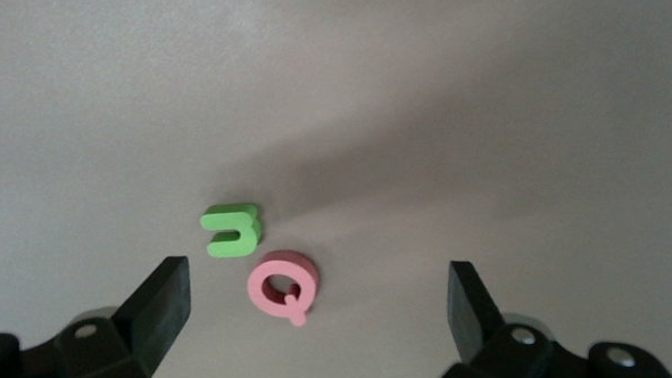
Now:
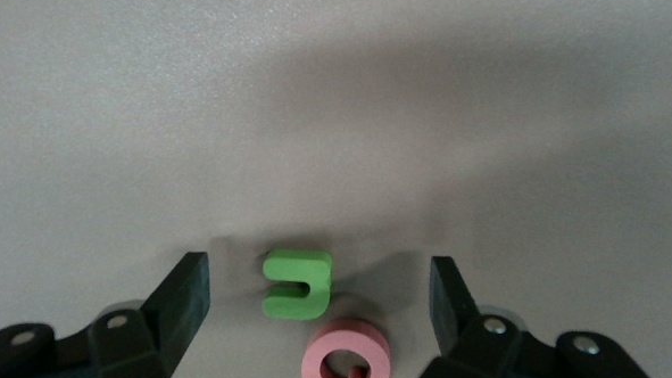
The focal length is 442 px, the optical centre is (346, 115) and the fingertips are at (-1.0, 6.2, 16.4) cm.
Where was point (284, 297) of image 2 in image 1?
[220, 242]
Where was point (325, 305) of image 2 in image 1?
[255, 245]
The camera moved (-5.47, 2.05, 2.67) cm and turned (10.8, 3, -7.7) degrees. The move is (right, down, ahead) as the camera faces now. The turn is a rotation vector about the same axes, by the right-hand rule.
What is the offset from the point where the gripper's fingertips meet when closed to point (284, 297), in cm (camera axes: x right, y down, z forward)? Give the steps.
Match in image 1: (220, 242)
Lens distortion: small
Without the rotation = (220, 242) rotated by (-10.8, -3, 7.7) degrees = (161, 320)
Shift in x = 161 - 284 = -123 px
Pixels from centre = 161 - 346 = -185 px
Depth = (focal length * move right - pixels from centre * move ahead) / shift = (442 * (-5.47) - (-185) * 2.67) / (-123) = (-2417.74 - (-493.95)) / (-123) = -1923.79 / (-123) = 15.6 cm
Right of the camera = (x - centre x) * depth / focal length = (284 - 346) * 15.6 / 442 = -2.2 cm
Down from the camera = (y - centre y) * depth / focal length = (297 - 115) * 15.6 / 442 = 6.4 cm
Offset = (right, down, depth) - fingertips = (-2.2, 6.4, 15.6) - (-1.0, 6.2, 16.4) = (-1.2, 0.2, -0.8) cm
Would closing now pinch that exact spot? yes
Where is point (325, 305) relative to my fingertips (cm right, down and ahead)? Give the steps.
Match in image 1: (255, 245)
Lens distortion: small
Without the rotation = (255, 245) rotated by (-10.8, -3, 7.7) degrees = (199, 328)
Shift in x = 199 - 325 = -126 px
Pixels from centre = 199 - 346 = -147 px
Depth = (focal length * move right - pixels from centre * move ahead) / shift = (442 * (-5.47) - (-147) * 2.67) / (-126) = (-2417.74 - (-392.49)) / (-126) = -2025.25 / (-126) = 16.1 cm
Right of the camera = (x - centre x) * depth / focal length = (325 - 346) * 16.1 / 442 = -0.8 cm
Down from the camera = (y - centre y) * depth / focal length = (305 - 115) * 16.1 / 442 = 6.9 cm
Offset = (right, down, depth) - fingertips = (-0.8, 6.9, 16.1) - (-1.0, 6.2, 16.4) = (0.2, 0.7, -0.3) cm
Would closing now pinch that exact spot? yes
